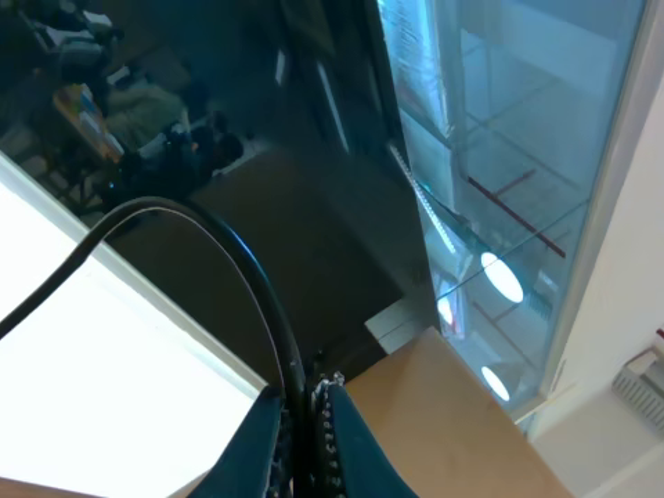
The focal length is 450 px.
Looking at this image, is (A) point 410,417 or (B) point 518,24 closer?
(A) point 410,417

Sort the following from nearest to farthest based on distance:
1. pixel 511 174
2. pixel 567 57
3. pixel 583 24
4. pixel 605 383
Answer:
pixel 583 24 < pixel 567 57 < pixel 511 174 < pixel 605 383

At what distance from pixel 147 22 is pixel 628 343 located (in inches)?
113.86

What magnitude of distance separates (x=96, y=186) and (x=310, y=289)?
17.88 inches

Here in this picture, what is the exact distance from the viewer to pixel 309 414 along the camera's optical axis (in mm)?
85

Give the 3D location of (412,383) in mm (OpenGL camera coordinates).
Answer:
(165, -278, -937)

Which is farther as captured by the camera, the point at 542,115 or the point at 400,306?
the point at 542,115

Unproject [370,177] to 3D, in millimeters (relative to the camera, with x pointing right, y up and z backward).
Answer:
(61, 116, -742)

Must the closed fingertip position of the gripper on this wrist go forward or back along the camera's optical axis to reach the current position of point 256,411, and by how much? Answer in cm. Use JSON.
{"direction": "back", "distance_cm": 1.8}

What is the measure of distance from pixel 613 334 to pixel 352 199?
6.587ft

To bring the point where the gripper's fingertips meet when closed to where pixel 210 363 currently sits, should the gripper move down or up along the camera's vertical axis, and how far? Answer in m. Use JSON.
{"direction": "down", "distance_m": 0.161}

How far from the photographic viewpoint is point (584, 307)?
1674 mm

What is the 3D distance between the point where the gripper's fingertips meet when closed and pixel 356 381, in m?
0.919

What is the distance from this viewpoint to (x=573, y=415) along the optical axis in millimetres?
3299

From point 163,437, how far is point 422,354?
0.543 meters

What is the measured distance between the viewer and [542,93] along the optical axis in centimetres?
123.4

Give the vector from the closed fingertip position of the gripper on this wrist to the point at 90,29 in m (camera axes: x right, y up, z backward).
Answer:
(-0.226, 0.245, -0.321)

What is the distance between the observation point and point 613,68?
94.9cm

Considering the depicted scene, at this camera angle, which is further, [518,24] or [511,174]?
[511,174]

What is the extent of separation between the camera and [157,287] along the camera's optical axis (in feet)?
2.225

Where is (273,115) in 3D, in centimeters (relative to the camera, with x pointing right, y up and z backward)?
(-7.7, 17.2, -57.7)

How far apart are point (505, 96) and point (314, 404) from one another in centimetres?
153.8

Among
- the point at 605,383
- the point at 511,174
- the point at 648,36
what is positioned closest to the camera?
the point at 648,36

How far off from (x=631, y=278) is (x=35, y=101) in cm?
188.7

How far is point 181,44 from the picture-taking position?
467mm

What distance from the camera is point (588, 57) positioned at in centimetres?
100.0

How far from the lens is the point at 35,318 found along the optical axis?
0.513 meters
